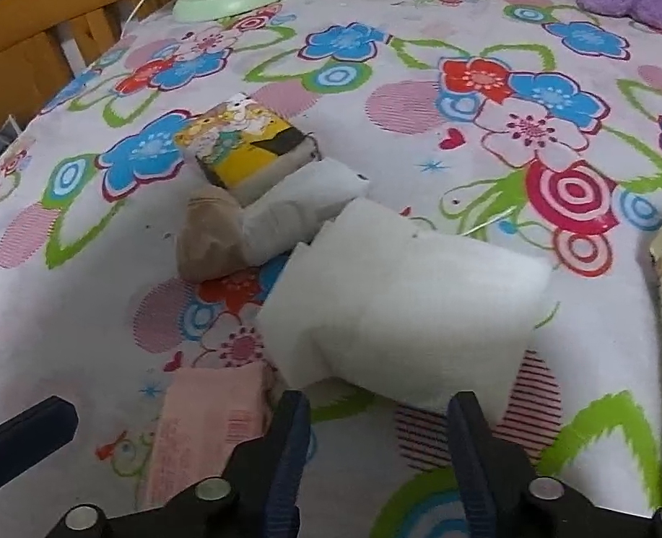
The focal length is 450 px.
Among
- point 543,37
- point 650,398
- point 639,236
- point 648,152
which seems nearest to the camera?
point 650,398

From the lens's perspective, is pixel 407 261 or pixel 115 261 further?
pixel 115 261

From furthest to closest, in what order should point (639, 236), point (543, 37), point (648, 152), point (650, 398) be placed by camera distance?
point (543, 37)
point (648, 152)
point (639, 236)
point (650, 398)

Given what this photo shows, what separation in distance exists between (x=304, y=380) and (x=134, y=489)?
3.17 inches

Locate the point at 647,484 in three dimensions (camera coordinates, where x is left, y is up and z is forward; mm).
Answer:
(-108, -74, 112)

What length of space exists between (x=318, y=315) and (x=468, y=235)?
0.084 meters

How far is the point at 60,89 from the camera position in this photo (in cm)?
73.8

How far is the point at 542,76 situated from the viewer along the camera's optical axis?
0.273 m

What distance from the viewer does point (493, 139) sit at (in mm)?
230

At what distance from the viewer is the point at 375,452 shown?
5.50 inches

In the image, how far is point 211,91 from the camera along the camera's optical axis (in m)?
0.316

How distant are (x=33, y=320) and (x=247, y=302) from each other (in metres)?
0.130

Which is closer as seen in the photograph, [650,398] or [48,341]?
[650,398]

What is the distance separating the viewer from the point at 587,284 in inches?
6.50

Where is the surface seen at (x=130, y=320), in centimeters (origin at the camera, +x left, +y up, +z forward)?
(9.4, -2.3, 19.1)

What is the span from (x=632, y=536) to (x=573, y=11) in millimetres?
490

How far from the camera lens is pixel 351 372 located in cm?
14.1

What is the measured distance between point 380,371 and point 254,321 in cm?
6.6

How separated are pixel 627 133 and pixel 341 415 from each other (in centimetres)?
23.9

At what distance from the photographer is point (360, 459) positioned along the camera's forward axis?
0.139 meters

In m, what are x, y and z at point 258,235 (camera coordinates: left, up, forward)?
(0.031, 0.014, 0.186)

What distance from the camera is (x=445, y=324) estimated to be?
13.8 cm

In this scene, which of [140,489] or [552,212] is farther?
[552,212]
